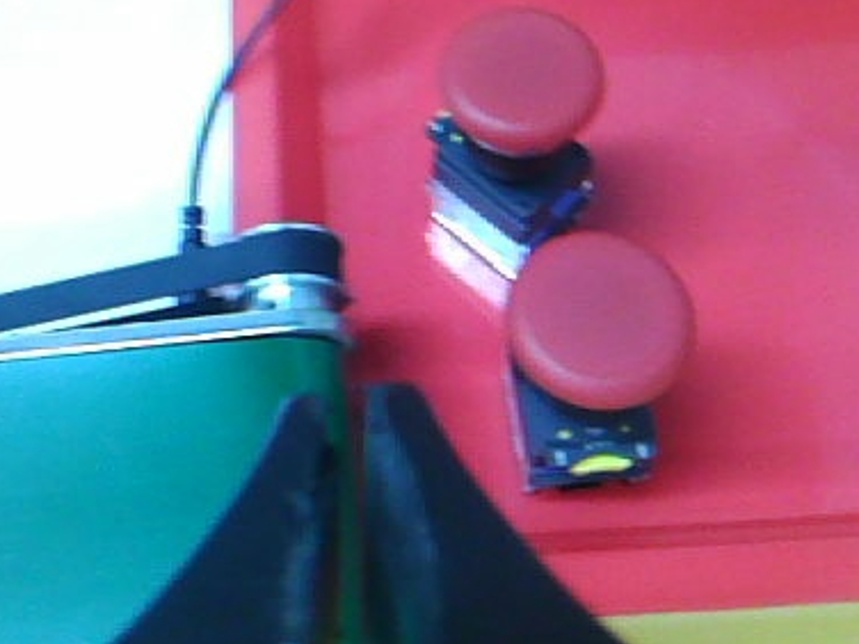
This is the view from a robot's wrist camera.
is the round red mushroom-capped button at (597,316) thinner than 0.07 m across
Answer yes or no.
Yes
Along the viewing direction, how far away is the round red mushroom-capped button at (597,316)? (in m) Tell me briefly.
Roughly 0.228 m from the viewpoint.
